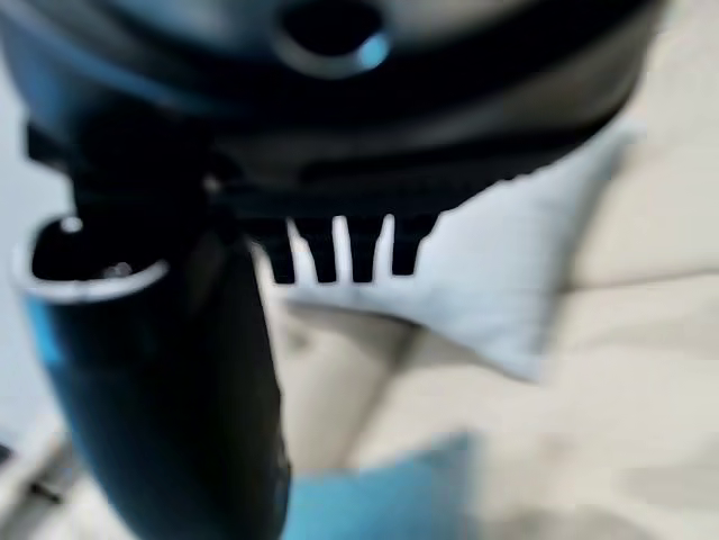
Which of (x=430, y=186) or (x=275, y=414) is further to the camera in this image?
(x=275, y=414)

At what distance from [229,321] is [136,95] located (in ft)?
0.140

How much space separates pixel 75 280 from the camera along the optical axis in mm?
61

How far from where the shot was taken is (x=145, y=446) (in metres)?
0.069

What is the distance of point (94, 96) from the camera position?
1.78 inches

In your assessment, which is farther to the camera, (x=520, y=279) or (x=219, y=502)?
(x=520, y=279)

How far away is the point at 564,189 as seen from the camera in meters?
0.422

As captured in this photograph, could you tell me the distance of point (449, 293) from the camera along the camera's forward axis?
1.310 ft

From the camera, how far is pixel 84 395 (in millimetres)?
61

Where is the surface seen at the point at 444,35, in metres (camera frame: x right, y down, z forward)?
(0.011, -0.031, 0.043)

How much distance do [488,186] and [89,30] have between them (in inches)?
2.55

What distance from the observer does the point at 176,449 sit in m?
0.072

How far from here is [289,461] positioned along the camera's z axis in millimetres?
110

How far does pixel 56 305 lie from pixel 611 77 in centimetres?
9.3

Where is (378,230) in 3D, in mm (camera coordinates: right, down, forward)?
(6, -17, 111)

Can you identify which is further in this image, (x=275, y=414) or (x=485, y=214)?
(x=485, y=214)

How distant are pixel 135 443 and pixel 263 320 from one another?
36 millimetres

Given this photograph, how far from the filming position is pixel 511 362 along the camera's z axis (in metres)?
0.374

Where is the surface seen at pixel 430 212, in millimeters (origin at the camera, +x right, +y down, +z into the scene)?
(17, -16, 77)

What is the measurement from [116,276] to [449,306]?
1.232 feet

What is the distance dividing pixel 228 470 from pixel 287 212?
0.210 feet

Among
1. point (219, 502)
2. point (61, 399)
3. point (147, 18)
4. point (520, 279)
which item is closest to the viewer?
point (147, 18)

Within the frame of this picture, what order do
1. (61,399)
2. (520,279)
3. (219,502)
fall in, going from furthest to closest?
(520,279) > (219,502) > (61,399)
